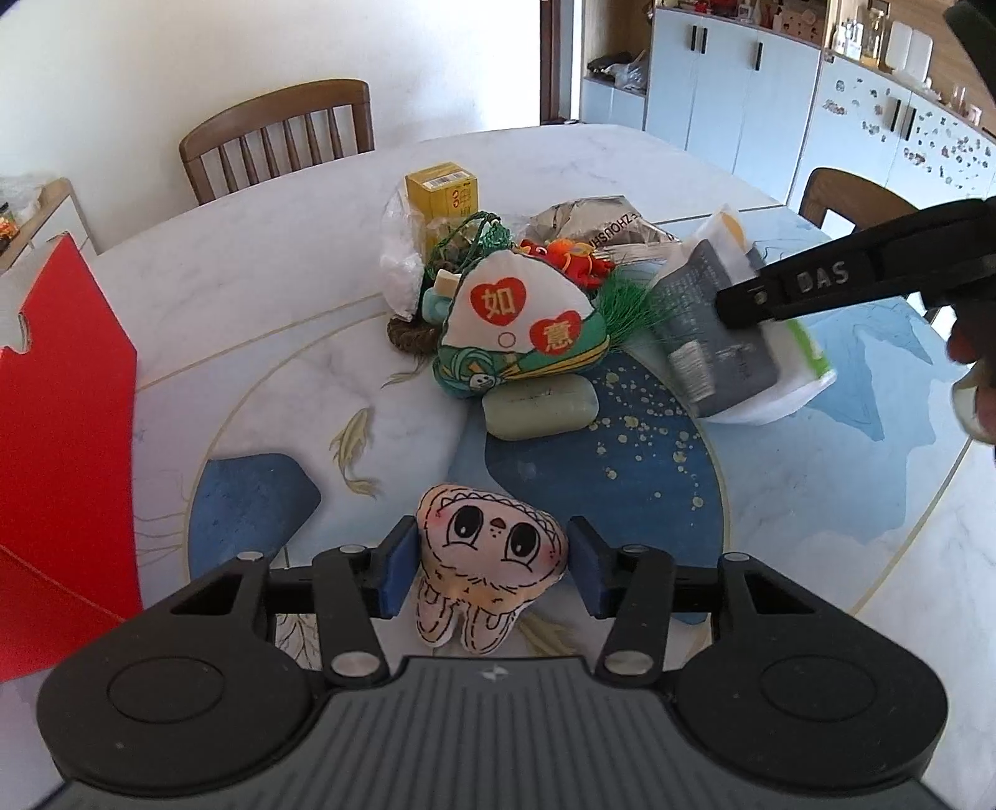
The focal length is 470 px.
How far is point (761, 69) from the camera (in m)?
1.35
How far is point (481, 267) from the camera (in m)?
0.19
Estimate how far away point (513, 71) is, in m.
1.04
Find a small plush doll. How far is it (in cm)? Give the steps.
Pixel: (492, 552)
Endpoints: (421, 561), (551, 584)
Span in pixels = √((551 - 421)² + (584 - 561)²) = 132 px
Actual span ≈ 4.0 cm
Depth = focal length · actual span / span in pixels = 470 · 4.0 / 132 = 14.2 cm
